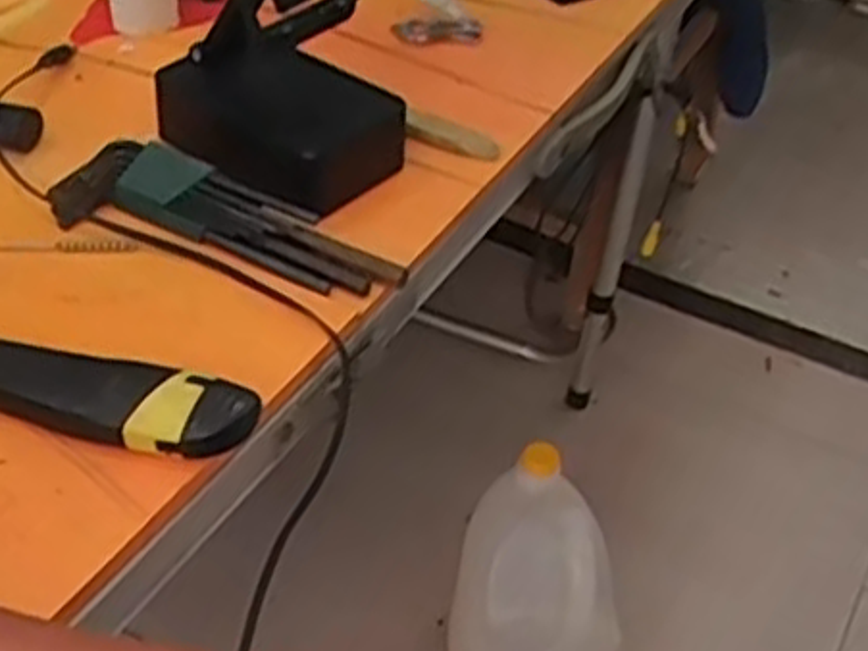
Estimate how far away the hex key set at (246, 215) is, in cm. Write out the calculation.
Opposite edges: (54, 184), (407, 275)
Real size: about 17.7 cm
Size in the image = sqrt((407 - 54)^2 + (275 - 184)^2) = 365 px
Focal length: about 1140 px
Depth = focal length * real size / size in the image = 1140 * 17.7 / 365 = 55.3 cm
